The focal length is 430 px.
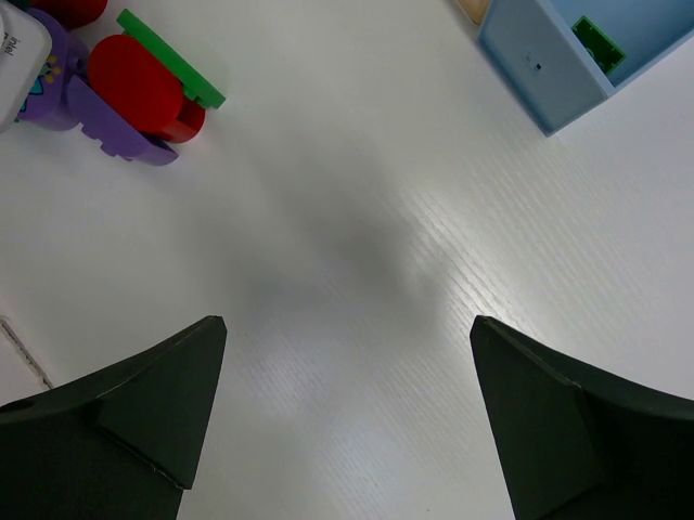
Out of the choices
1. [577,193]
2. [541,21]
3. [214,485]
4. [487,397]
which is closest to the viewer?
[487,397]

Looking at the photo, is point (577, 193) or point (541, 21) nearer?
point (541, 21)

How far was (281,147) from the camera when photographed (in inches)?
10.52

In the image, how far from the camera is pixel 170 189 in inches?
10.84

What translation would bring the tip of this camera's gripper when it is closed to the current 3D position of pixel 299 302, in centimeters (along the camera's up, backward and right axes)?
(-0.2, -12.3, -3.2)

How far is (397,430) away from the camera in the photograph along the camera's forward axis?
0.27 m

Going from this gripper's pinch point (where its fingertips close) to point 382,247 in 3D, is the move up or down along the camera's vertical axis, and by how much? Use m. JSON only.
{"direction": "up", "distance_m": 0.032}

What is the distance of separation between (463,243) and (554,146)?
0.256 ft

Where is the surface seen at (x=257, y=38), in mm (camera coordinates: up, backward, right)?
(142, -265, -61)

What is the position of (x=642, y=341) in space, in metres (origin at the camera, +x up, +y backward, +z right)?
(-0.046, -0.253, 0.172)

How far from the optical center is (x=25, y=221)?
0.938 feet

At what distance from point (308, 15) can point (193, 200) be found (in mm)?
136

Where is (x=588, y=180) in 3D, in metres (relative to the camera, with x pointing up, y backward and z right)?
(0.050, -0.251, 0.138)

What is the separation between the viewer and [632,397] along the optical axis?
7.8 centimetres

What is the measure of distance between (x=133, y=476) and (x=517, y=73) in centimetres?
25.4

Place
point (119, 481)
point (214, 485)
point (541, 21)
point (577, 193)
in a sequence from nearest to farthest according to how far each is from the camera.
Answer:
point (119, 481)
point (541, 21)
point (577, 193)
point (214, 485)

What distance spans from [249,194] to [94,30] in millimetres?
149

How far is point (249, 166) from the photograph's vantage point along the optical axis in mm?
270

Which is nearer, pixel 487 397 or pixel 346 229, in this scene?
pixel 487 397

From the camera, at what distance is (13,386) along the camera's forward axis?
0.29 meters

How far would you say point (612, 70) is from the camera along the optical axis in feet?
0.74

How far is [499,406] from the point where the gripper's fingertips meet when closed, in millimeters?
55

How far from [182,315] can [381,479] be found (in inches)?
6.58

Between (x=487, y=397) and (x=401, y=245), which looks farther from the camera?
(x=401, y=245)

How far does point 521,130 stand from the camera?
0.25 m

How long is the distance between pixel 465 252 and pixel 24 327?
0.30m

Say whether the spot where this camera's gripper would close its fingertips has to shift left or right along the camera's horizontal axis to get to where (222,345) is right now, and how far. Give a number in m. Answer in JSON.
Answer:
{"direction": "left", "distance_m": 0.043}
